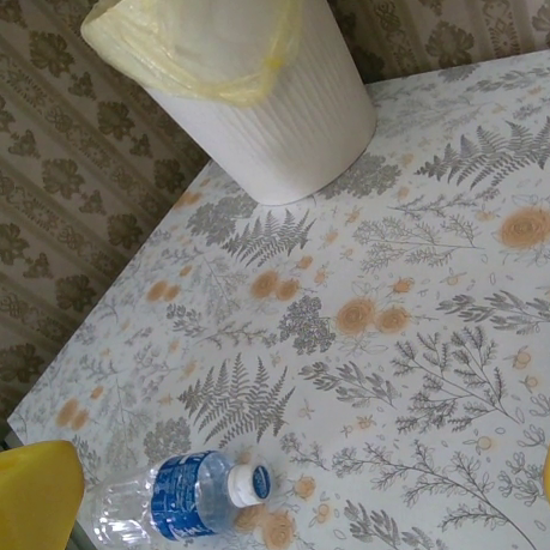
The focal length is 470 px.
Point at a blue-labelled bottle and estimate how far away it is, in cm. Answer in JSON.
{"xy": [186, 497], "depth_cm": 35.3}
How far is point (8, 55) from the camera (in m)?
0.70
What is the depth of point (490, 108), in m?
0.54
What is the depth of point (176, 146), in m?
0.92
